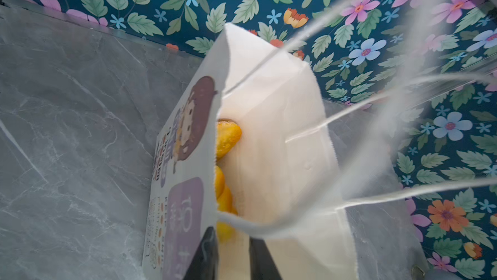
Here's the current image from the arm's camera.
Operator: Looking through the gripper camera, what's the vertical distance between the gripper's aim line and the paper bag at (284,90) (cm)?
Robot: up by 3.3 cm
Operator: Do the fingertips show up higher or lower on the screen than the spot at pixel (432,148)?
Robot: lower
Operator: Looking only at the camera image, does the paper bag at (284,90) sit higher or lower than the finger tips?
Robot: higher
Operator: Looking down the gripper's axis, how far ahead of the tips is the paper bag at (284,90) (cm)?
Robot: 13.3 cm
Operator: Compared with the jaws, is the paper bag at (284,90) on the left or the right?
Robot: right
